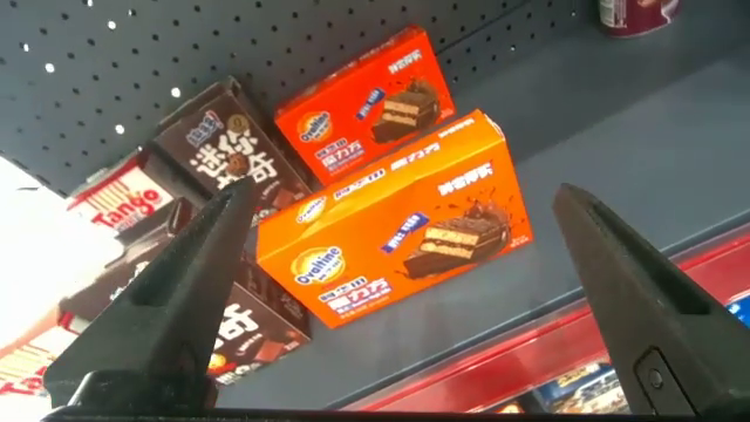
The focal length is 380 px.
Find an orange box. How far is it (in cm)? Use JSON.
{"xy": [381, 100], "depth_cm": 39.8}
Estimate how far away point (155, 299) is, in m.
0.081
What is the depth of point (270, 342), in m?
0.306
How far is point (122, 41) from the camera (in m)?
0.349
